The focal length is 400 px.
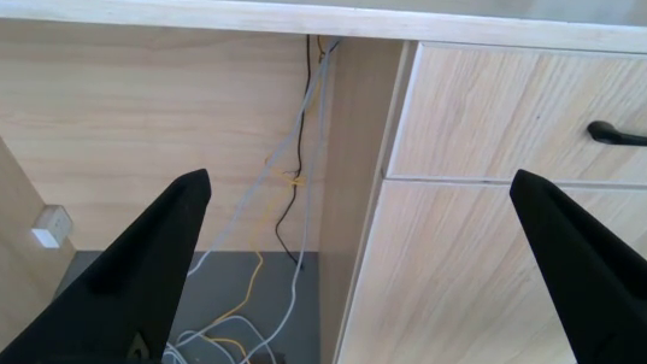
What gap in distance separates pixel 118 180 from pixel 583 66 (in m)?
1.020

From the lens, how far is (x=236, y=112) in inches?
34.18

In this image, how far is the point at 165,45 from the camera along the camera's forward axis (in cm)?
76.5

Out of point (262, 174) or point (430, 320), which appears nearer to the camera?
point (430, 320)

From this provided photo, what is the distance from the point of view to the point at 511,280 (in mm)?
509

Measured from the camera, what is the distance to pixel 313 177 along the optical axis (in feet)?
3.250

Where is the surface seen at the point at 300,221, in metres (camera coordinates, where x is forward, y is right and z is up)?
(1.114, -0.065, -0.113)

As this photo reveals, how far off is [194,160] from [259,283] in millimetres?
411

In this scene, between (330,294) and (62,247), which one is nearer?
(330,294)

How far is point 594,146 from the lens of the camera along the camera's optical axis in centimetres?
35.7

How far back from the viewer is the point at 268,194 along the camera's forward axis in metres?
1.043

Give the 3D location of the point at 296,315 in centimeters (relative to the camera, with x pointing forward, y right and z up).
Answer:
(109.8, -7.5, -37.6)

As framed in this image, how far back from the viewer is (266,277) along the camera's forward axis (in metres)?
1.158

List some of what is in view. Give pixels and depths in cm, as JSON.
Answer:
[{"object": "cupboard fronts", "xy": [529, 105], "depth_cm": 32.0}]

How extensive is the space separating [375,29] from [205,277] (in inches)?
40.62

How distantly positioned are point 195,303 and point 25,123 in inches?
23.45

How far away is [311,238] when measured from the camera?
3.820ft

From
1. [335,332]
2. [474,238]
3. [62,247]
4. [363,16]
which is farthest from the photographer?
[62,247]
